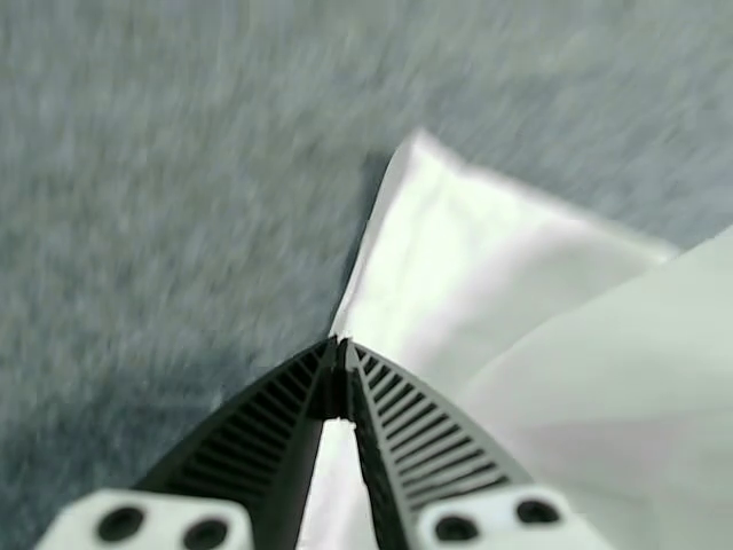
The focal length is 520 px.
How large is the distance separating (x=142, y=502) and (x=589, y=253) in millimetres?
172

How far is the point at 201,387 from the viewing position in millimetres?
144

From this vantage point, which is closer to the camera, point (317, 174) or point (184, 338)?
point (184, 338)

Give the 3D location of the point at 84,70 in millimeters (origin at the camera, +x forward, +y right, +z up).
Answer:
(176, -95, 69)

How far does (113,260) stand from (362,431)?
0.094 m

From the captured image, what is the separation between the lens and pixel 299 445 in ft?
0.321

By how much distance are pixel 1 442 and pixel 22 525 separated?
0.021m

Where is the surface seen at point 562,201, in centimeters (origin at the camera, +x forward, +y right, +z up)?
(20.2, 7.6, 2.9)

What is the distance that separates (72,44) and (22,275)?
0.086 m

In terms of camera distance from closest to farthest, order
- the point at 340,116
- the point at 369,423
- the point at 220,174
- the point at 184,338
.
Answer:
the point at 369,423, the point at 184,338, the point at 220,174, the point at 340,116

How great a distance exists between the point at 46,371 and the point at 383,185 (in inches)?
4.62

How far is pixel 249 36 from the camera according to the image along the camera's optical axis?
0.651 ft

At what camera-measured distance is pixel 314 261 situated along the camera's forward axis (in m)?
0.167

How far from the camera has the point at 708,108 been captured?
9.68 inches

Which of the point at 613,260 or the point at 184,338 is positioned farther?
the point at 613,260

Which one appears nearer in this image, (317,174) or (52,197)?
(52,197)

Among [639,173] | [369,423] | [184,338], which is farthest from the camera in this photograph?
[639,173]

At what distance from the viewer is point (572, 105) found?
224 millimetres

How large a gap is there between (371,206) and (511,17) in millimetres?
127

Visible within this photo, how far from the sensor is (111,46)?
18.2 cm

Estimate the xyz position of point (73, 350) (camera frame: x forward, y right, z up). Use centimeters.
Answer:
(14.0, -7.9, -2.0)

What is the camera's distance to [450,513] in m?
0.073

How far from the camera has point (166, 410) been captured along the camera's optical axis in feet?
0.457
